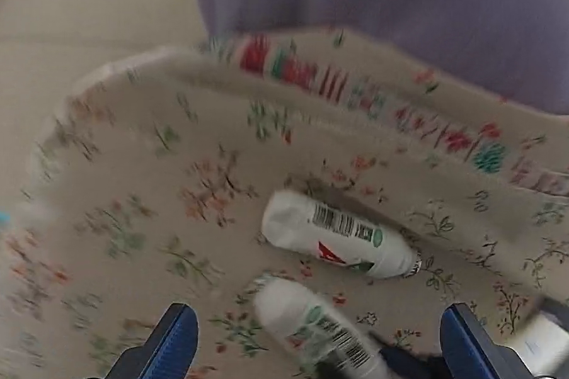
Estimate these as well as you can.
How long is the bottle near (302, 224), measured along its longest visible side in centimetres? 11.8 cm
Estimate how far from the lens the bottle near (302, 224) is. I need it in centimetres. 25.0 cm
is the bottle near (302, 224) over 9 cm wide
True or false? false
